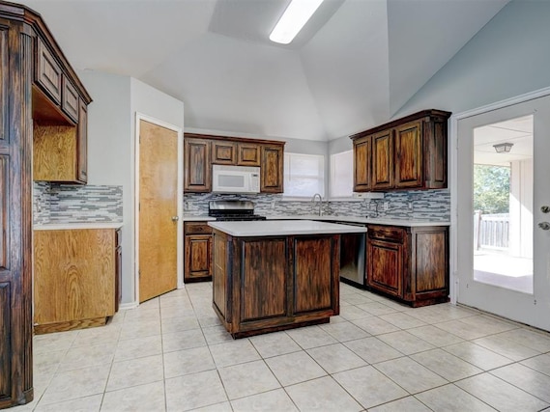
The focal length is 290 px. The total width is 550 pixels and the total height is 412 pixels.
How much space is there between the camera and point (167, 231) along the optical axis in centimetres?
366

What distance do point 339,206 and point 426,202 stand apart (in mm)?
1868

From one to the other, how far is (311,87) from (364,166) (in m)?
1.54

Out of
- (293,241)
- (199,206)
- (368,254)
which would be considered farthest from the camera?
(199,206)

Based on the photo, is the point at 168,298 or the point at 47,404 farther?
the point at 168,298

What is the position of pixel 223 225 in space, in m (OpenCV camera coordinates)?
(-0.46, 0.17, 2.59)

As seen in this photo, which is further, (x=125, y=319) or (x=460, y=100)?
(x=460, y=100)

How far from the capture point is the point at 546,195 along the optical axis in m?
2.65

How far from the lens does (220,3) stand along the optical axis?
305 centimetres

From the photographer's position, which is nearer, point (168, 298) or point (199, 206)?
point (168, 298)

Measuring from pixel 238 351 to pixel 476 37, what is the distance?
3897mm

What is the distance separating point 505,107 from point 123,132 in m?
3.86

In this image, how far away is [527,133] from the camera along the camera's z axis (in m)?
2.80

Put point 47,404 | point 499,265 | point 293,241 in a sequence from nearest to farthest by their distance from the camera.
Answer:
point 47,404
point 293,241
point 499,265

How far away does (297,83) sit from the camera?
4599mm

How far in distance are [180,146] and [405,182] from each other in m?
2.91

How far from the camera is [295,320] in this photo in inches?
102

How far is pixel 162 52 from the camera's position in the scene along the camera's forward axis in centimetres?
349

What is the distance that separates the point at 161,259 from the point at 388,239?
108 inches

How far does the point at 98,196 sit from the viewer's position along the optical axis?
9.93ft

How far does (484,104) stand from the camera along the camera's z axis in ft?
10.2

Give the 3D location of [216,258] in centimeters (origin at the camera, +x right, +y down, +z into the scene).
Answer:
(-57, 50, 279)

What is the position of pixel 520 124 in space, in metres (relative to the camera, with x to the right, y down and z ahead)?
(2.29, -0.76, 2.85)
